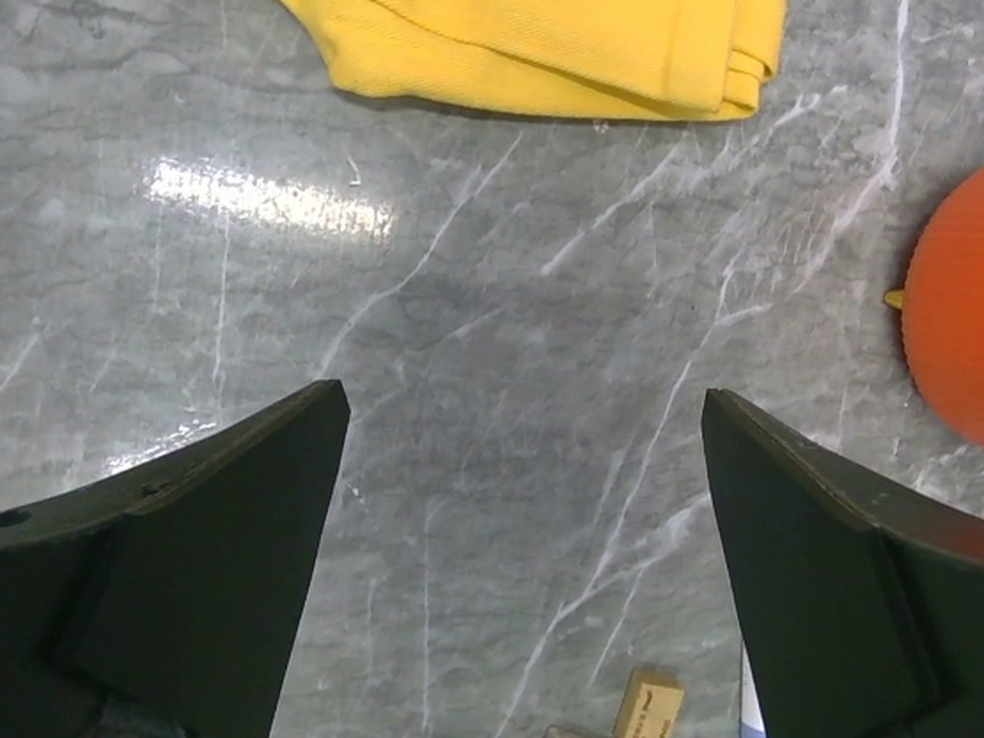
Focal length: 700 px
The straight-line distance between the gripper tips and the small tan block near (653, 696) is 221 mm.
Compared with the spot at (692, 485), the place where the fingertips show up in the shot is higher.
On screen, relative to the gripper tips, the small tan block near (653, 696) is lower.
